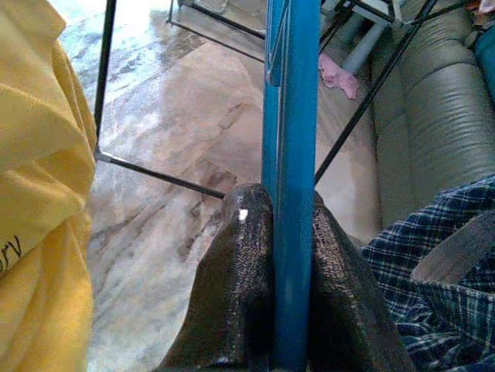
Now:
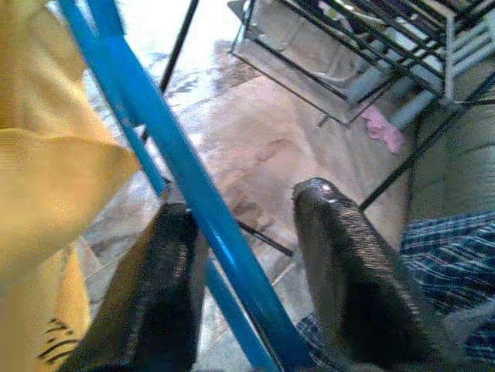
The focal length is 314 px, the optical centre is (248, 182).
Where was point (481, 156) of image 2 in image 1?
[437, 78]
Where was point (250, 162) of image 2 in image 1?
[214, 132]
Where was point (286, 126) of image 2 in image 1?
[242, 90]
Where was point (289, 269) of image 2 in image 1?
hidden
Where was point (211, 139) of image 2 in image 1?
[169, 115]
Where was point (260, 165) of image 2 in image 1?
[224, 133]
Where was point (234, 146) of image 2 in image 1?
[195, 119]
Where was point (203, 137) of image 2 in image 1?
[160, 115]
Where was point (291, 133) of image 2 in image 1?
[249, 96]
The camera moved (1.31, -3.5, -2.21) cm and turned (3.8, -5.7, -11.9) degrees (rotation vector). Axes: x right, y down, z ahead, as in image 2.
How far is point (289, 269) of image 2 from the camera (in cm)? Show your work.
In image 1: hidden, so can't triangulate
Estimated depth ≈ 89.5 cm
